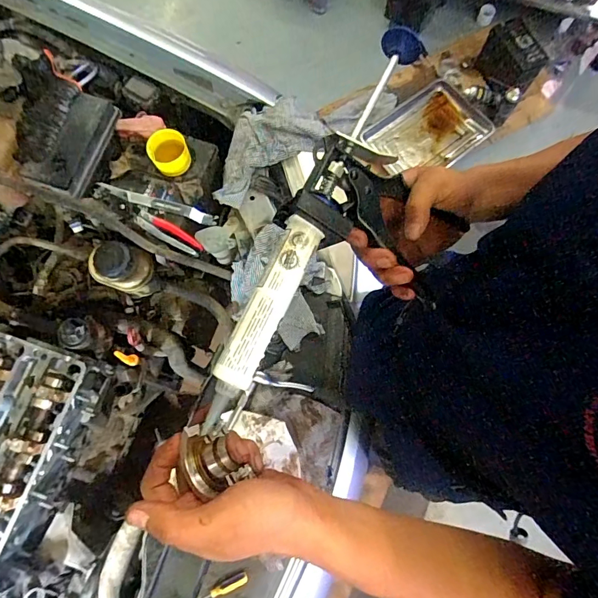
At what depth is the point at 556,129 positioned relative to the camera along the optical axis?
5.807ft

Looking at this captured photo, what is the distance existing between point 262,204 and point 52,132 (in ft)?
1.295

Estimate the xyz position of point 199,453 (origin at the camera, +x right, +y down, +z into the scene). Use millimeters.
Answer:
(-75, 117, 321)

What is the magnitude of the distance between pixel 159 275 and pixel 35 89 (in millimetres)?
404

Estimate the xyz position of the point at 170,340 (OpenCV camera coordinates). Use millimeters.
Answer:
(-278, 91, 920)

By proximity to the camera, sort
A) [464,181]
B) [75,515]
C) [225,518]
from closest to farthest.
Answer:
[225,518] < [464,181] < [75,515]

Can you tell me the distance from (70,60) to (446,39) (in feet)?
5.120

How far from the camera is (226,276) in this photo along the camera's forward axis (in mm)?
826

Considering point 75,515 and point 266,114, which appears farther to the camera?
point 75,515

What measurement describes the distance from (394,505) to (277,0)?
6.727 ft

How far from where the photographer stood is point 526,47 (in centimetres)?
157.4

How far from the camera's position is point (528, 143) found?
1764mm

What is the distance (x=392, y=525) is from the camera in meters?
0.349

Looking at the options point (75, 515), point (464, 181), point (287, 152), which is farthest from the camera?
point (75, 515)

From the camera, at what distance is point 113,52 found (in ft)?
2.702

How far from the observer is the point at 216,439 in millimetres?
332

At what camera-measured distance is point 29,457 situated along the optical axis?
73.2 centimetres

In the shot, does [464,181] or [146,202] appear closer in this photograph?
[464,181]

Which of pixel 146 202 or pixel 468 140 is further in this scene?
pixel 468 140

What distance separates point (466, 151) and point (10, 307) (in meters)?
1.622

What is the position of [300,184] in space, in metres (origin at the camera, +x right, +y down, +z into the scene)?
(0.004, -0.219, 0.814)

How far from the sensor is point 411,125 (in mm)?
1703

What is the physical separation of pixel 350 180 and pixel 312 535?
284mm
